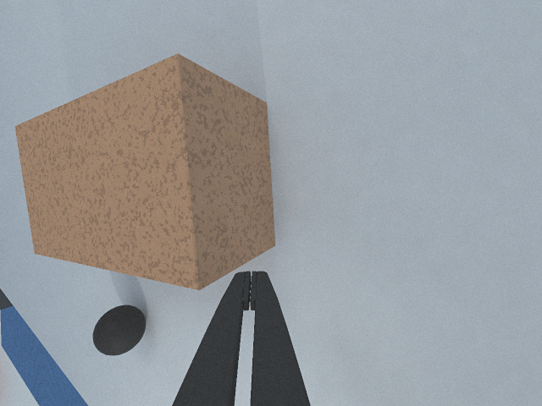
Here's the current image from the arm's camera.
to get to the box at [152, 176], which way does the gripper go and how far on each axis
left: 59 mm, then up: 32 mm, then forward: 47 mm
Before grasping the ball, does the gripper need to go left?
yes
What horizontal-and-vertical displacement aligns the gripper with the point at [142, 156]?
left: 66 mm, then up: 42 mm
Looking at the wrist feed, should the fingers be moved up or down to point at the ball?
down
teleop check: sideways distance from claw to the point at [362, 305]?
right: 81 mm
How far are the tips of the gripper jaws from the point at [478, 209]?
143 mm
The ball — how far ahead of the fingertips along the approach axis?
101 mm
